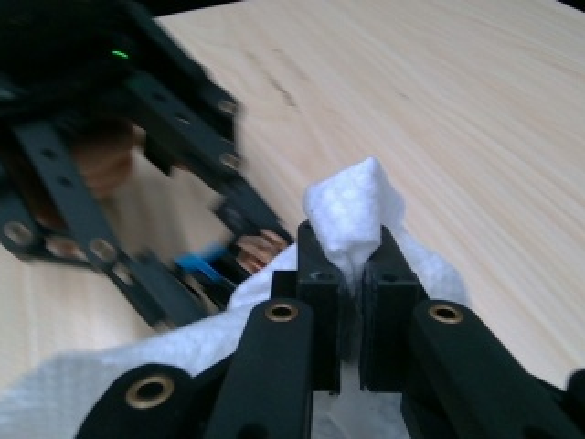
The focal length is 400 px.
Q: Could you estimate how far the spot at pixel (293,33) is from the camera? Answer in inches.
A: Depth: 14.5 in.
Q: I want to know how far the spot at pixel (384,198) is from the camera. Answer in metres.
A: That's 0.099 m.
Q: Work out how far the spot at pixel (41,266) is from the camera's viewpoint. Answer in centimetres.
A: It's 20.3 cm away.
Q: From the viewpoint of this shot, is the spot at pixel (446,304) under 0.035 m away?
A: no
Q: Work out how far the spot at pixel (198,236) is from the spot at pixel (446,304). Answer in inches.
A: Straight line: 6.5 in.
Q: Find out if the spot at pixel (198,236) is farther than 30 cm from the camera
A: no
